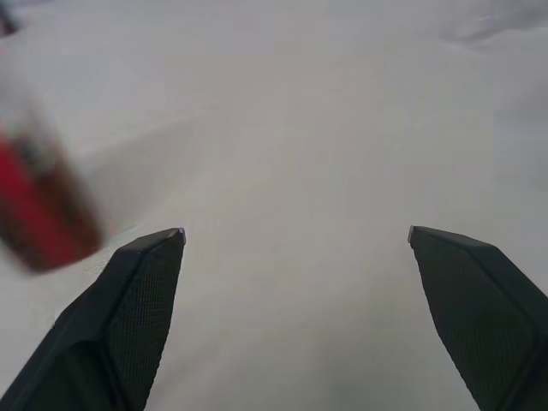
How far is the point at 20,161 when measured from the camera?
141 millimetres

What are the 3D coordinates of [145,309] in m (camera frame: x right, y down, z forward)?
(-0.028, 0.022, 0.071)

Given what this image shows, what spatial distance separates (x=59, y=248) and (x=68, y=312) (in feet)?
0.456

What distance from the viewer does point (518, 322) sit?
2.37 inches

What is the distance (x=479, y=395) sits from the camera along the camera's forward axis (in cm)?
7.0

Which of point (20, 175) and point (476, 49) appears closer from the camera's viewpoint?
point (20, 175)

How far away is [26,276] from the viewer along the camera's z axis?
182 millimetres

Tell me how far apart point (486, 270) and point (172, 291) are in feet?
0.243

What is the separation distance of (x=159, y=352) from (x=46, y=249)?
0.439 ft

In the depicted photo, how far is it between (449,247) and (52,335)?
86 mm

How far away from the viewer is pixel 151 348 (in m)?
0.073

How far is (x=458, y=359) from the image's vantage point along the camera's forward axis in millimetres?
77

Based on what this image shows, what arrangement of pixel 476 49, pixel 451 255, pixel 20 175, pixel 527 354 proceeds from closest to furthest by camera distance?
pixel 527 354 → pixel 451 255 → pixel 20 175 → pixel 476 49

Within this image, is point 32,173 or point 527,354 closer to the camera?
point 527,354

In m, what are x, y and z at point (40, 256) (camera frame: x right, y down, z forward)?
(-0.124, 0.026, 0.176)

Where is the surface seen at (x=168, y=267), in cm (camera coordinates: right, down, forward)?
(-2.8, 1.6, 8.7)

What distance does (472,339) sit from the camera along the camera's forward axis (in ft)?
0.235

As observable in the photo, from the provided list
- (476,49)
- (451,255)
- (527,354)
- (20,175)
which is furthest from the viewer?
(476,49)

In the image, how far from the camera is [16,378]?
0.055 metres

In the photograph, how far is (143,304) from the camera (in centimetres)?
7.0

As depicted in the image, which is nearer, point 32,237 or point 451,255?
point 451,255

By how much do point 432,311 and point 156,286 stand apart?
7.0cm
